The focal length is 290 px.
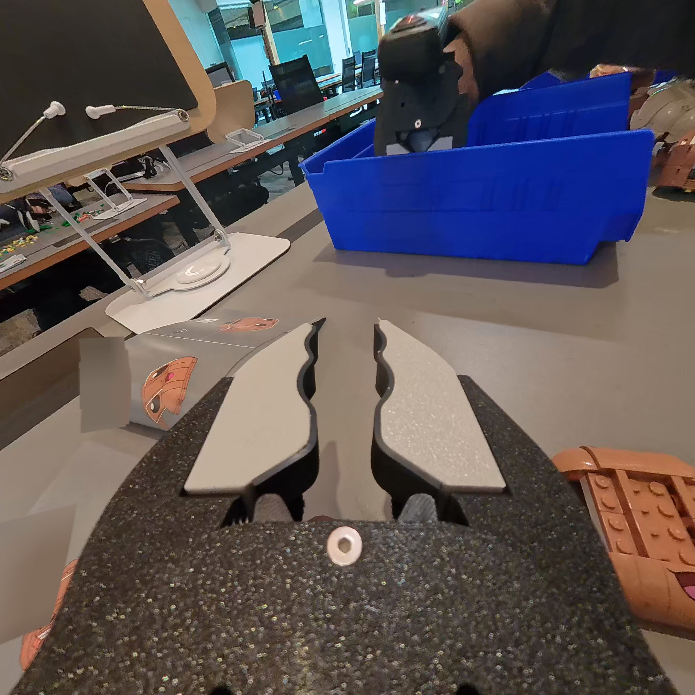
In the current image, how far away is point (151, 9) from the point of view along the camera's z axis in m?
0.334

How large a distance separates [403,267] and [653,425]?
0.231 m

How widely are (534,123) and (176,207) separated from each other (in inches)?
74.82

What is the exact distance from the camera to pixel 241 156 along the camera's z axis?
1583 millimetres

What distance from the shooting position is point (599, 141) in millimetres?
191

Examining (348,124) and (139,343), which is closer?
(139,343)

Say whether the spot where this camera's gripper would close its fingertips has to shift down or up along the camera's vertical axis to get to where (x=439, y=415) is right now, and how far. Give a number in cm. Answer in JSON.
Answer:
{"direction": "down", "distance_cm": 2.8}

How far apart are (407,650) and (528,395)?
0.180m

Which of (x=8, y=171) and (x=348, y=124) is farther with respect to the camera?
(x=348, y=124)

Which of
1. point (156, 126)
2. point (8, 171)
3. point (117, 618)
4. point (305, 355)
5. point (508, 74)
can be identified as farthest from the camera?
point (156, 126)

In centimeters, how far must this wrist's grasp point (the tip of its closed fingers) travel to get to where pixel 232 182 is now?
195.5

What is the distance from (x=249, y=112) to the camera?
1705 mm

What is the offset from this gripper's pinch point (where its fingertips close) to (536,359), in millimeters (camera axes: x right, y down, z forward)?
(132, 18, 57)

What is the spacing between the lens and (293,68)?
101.22 inches

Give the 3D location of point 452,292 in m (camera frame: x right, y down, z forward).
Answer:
(0.097, -0.051, 0.271)

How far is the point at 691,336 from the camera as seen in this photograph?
0.619 ft

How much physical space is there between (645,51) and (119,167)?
7.593 ft

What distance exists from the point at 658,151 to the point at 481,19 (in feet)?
0.830

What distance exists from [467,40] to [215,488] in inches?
16.46

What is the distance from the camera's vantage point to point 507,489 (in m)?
0.062

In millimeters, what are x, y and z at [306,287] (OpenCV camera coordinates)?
(-46, -68, 330)

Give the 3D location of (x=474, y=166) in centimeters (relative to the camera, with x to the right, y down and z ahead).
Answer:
(10.2, -14.6, 23.5)

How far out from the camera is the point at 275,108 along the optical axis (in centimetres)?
448.5

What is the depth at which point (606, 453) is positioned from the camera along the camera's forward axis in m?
0.133

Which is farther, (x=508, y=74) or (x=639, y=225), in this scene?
(x=508, y=74)

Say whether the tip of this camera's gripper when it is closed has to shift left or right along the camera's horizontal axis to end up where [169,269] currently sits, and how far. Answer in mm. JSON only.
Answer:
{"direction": "left", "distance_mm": 264}

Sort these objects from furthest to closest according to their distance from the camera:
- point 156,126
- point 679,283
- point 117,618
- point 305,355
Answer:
1. point 156,126
2. point 679,283
3. point 305,355
4. point 117,618
